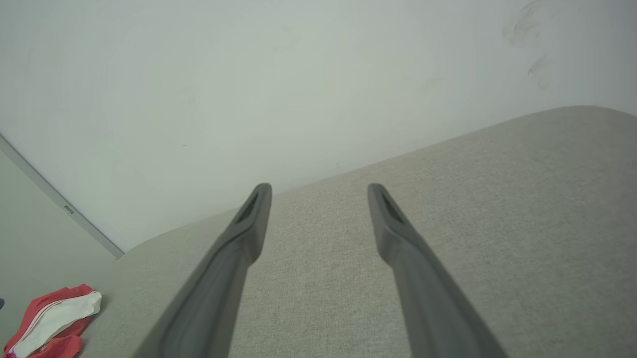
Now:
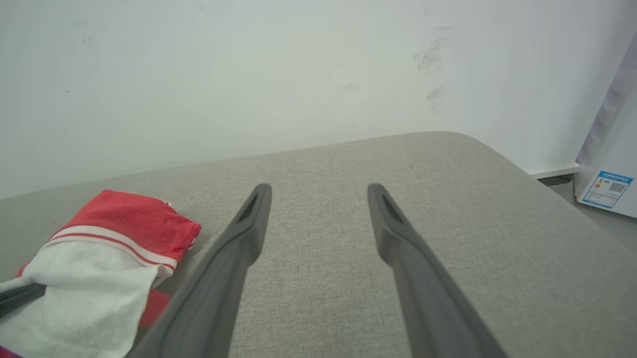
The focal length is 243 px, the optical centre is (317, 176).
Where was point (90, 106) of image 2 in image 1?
[202, 154]
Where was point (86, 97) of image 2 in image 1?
[198, 147]
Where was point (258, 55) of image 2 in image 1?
[332, 76]
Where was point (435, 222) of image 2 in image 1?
[589, 223]
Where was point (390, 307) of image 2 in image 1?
[554, 333]
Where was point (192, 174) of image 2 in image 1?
[293, 199]
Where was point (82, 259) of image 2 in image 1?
hidden
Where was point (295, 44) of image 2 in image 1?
[367, 55]
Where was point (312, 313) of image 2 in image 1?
hidden
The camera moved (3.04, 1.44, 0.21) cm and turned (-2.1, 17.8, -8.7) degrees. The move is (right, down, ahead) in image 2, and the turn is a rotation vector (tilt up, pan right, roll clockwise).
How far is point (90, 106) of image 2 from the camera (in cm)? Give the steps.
In image 1: (202, 154)
Lens distortion: too large to triangulate
Depth by eye ≈ 54.7 cm
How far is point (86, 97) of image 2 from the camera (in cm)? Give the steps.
In image 1: (198, 147)
Lens distortion: too large to triangulate
Depth by eye ≈ 53.6 cm
